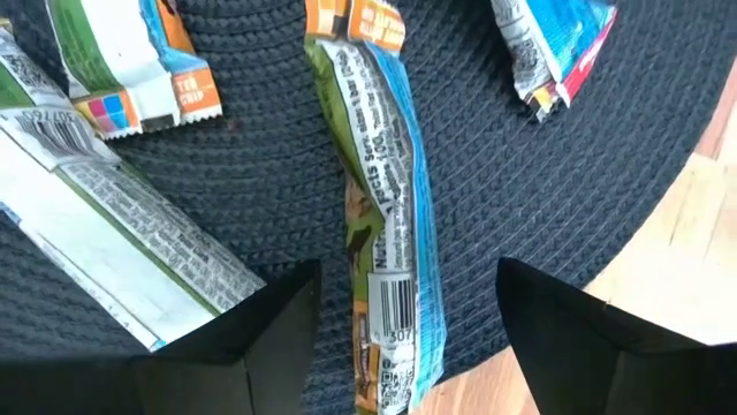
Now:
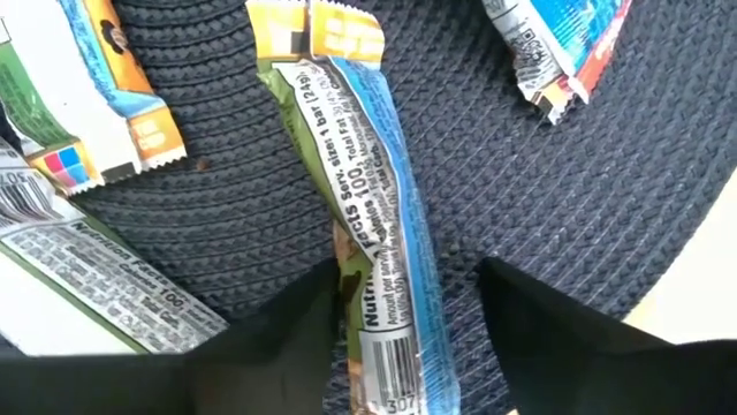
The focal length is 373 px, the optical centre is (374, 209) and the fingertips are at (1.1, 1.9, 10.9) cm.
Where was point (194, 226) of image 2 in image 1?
[219, 180]
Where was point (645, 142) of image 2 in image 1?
[611, 145]
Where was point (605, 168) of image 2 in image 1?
[577, 164]
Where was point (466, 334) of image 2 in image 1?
[452, 295]
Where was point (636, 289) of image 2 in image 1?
[593, 267]
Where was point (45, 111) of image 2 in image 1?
[100, 58]
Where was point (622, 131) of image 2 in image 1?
[594, 135]
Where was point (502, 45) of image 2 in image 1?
[504, 50]
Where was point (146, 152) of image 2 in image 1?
[185, 107]
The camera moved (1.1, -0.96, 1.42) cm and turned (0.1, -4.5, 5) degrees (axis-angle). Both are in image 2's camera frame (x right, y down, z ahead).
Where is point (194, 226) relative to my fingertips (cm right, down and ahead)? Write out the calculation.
Same point in image 1: (219, 180)
Lens distortion: small
With the camera's turn undone = (219, 180) rotated by (-0.1, 4.5, -5) degrees = (250, 193)
Shift in x = 250 − 194 = 56 px
Pixels from centre = 250 − 374 = -124 px
Depth = (focal length × move right − pixels from centre × move ahead) ÷ shift = (373 × 1.1 − (-124) × 1.42) ÷ 56 = (410.3 − (-176.08)) ÷ 56 = 586.38 ÷ 56 = 10.5 cm
Right of the camera = (x − centre x) × depth ÷ focal length = (194 − 374) × 10.5 ÷ 373 = -5.1 cm
Down from the camera = (y − centre y) × depth ÷ focal length = (226 − 209) × 10.5 ÷ 373 = 0.5 cm
From the fingertips = (right, down, depth) − fingertips = (-5.1, 0.5, 10.5) − (1.1, 1.9, 10.9) = (-6.2, -1.4, -0.4) cm
Would closing now pinch that exact spot? no
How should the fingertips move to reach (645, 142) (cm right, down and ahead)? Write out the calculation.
Same point in image 1: (611, 145)
Lens distortion: small
With the camera's turn undone = (611, 145) rotated by (-0.1, 4.5, -5) degrees = (647, 119)
Shift in y = 119 − 142 = -23 px
Pixels from centre = 119 − 209 = -90 px
Depth = (focal length × move down − pixels from centre × move ahead) ÷ shift = (373 × (-0.96) − (-90) × 1.42) ÷ (-23) = (-358.08 − (-127.8)) ÷ (-23) = -230.28 ÷ (-23) = 10.0 cm
Right of the camera = (x − centre x) × depth ÷ focal length = (645 − 374) × 10.0 ÷ 373 = 7.3 cm
Down from the camera = (y − centre y) × depth ÷ focal length = (142 − 209) × 10.0 ÷ 373 = -1.8 cm
From the fingertips = (right, down, depth) − fingertips = (7.3, -1.8, 10.0) − (1.1, 1.9, 10.9) = (6.2, -3.7, -0.9) cm
Would closing now pinch that exact spot? no
